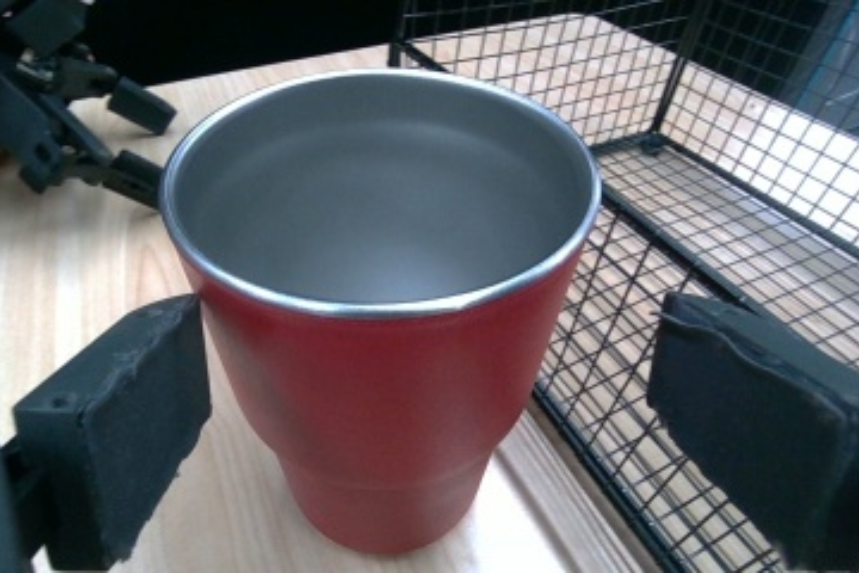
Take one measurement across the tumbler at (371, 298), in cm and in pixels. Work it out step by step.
Physical span ≈ 7.5 cm
Endpoints: (166, 221), (541, 362)
Span in pixels = √((541 − 166)² + (362 − 221)²) = 401 px
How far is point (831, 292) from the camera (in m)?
0.252
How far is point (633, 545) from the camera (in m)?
0.173
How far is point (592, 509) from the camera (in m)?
0.182
